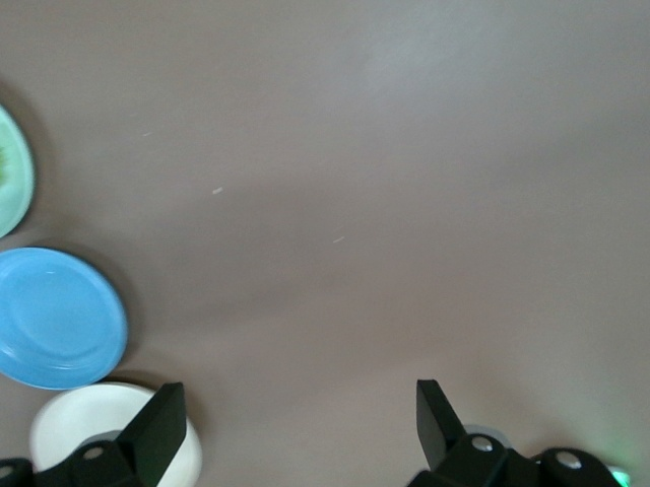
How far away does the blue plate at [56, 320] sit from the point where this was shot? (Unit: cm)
50.6

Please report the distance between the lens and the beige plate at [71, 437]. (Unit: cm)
56.1

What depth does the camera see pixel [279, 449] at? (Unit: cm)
58.7

